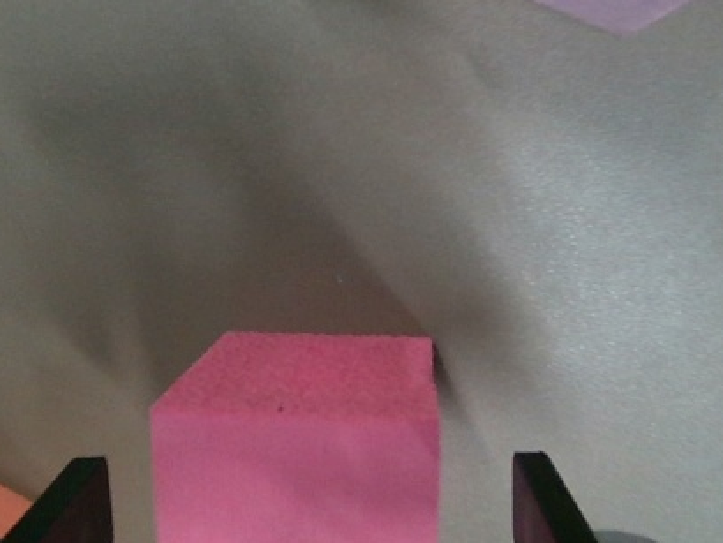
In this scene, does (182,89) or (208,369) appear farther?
(182,89)

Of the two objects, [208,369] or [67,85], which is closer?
[208,369]

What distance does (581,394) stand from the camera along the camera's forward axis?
7.60 inches

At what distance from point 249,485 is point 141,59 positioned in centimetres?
11.8

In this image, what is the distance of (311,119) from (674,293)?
0.359 ft

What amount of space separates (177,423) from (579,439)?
0.377 feet

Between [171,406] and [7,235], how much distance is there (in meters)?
0.097

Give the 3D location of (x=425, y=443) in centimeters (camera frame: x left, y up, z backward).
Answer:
(-1.2, -3.2, -13.3)

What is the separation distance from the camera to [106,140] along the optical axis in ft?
0.624

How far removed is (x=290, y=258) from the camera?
0.192m

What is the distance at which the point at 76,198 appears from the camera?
19.4 cm

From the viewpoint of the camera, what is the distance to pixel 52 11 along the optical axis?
18.4cm

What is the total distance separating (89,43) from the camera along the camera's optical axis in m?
0.185

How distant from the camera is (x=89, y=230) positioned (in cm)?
19.6

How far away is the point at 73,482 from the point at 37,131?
104mm

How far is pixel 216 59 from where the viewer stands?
0.602 feet

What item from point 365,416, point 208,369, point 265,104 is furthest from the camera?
point 265,104

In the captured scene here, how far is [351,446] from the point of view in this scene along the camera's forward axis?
134 millimetres

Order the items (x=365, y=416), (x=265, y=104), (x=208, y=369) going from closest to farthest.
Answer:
1. (x=365, y=416)
2. (x=208, y=369)
3. (x=265, y=104)

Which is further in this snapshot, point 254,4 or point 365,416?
point 254,4

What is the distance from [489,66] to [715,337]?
9.6 cm

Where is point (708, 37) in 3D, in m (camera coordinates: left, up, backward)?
(-0.090, 0.061, -0.172)

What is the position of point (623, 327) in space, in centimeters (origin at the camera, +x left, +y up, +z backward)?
(-7.2, -1.5, -18.8)
